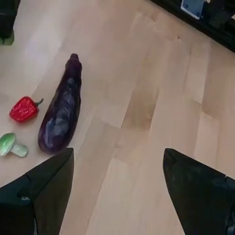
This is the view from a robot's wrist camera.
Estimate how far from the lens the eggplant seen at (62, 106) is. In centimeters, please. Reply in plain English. The range from the camera to the eggplant seen at (62, 106) is 27.4 centimetres.
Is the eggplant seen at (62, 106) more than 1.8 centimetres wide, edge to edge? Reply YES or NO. YES.
